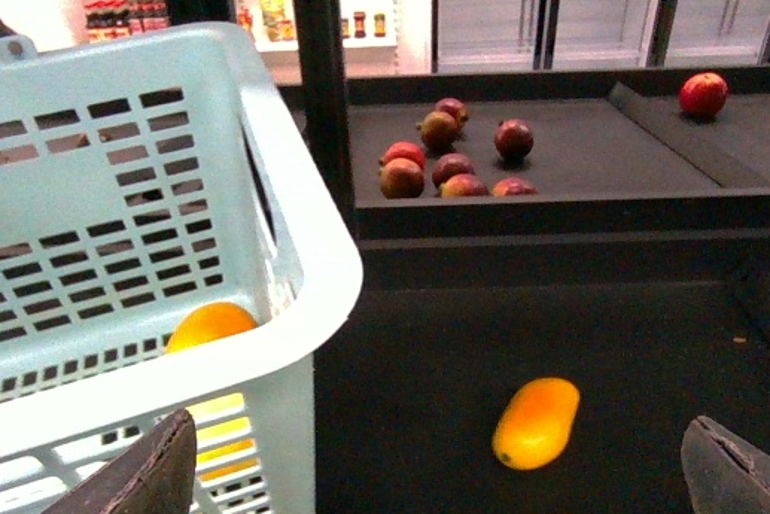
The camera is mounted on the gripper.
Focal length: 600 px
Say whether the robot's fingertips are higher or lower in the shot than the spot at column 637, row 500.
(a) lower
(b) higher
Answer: (b)
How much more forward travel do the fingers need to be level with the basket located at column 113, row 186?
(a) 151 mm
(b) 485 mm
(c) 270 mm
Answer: (c)
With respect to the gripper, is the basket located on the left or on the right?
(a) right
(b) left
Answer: (b)
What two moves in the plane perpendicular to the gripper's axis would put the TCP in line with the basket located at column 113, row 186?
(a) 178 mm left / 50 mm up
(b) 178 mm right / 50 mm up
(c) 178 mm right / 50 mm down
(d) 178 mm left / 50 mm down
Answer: (d)
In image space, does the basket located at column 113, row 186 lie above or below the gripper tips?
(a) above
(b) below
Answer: (a)
